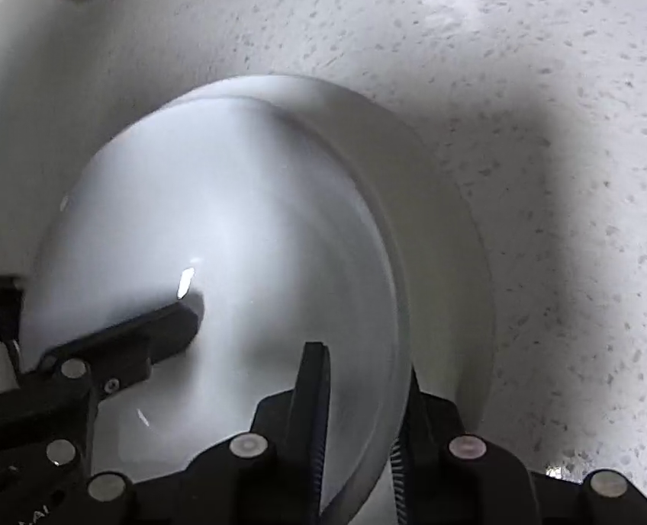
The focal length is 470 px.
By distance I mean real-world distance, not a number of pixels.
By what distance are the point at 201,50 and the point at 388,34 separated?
0.354ft

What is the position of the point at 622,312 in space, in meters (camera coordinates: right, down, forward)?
(0.109, 0.019, 0.145)

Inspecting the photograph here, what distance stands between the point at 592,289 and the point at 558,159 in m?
0.052

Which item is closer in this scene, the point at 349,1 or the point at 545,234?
the point at 545,234

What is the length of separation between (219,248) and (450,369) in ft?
0.291

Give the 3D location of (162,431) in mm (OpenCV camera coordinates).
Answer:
(-64, 67, 168)

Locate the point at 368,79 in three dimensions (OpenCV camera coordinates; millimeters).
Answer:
(20, -81, 196)

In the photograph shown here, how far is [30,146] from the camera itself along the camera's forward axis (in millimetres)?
289

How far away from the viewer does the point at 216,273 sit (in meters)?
0.164

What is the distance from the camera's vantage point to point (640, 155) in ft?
0.490

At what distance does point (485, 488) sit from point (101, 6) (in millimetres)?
376

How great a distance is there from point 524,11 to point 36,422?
237 mm

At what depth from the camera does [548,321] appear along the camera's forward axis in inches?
6.14

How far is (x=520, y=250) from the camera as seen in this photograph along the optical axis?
0.163 m

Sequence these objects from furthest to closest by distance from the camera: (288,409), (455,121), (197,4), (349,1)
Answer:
1. (197,4)
2. (349,1)
3. (455,121)
4. (288,409)

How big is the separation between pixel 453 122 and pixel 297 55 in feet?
0.282

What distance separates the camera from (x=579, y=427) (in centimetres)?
14.5

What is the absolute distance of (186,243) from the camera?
16.5 cm

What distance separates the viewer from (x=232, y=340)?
164 millimetres

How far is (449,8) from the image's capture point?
18.8 cm

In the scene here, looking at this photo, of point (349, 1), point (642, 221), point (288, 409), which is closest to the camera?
point (288, 409)

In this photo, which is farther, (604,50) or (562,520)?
(604,50)

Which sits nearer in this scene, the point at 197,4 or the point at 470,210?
the point at 470,210
